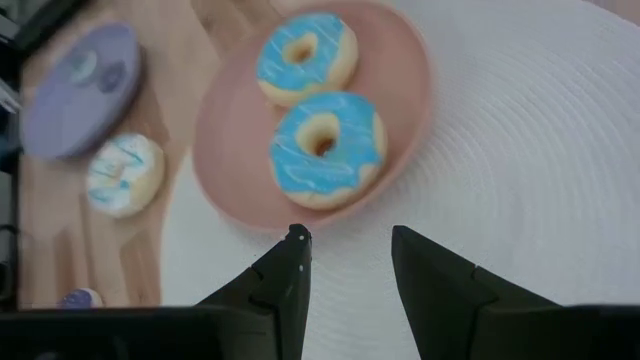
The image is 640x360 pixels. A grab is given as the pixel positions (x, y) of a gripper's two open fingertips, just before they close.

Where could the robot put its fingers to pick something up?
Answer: [[114, 221], [157, 138]]

